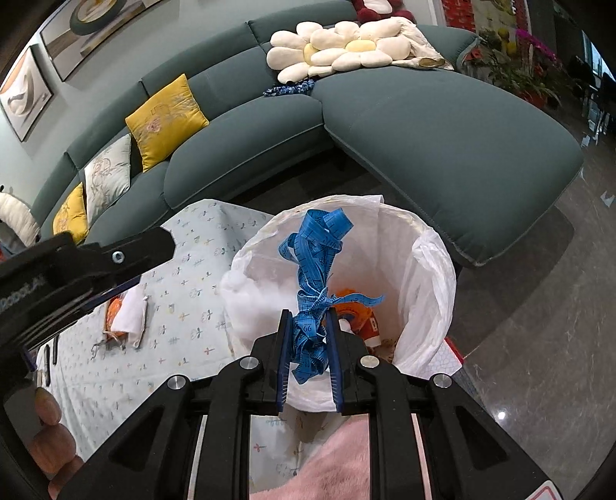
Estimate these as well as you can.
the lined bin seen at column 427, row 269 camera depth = 229 mm.
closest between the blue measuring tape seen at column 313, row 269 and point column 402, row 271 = The blue measuring tape seen at column 313, row 269.
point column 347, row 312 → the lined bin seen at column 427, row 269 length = 210 mm.
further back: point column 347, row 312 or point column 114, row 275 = Point column 347, row 312.
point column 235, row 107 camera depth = 1037 mm.
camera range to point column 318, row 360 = 110 mm.
